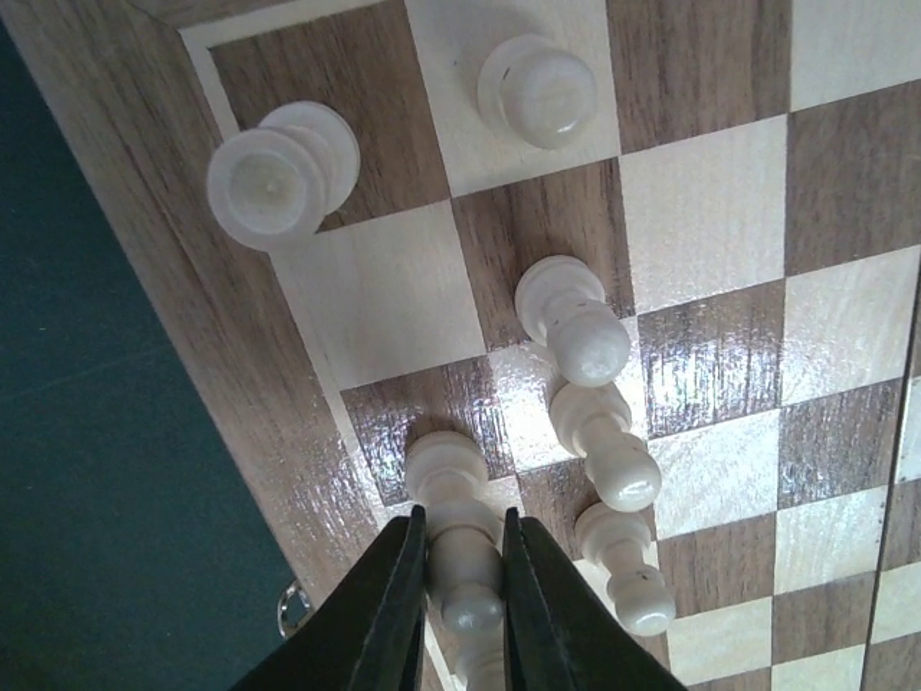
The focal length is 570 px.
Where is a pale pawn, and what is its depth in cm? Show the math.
Location: (612, 539)
Opposite edges: (597, 504), (661, 632)
Apparent size = sqrt((661 - 597)**2 + (632 - 504)**2) = 143 px
True size ~ 2.9 cm
Distance from the camera = focal length * true size / apparent size = 570 * 2.9 / 143 = 11.6 cm
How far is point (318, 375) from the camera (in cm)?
10.9
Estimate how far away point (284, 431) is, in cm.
11.4
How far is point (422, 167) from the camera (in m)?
0.09
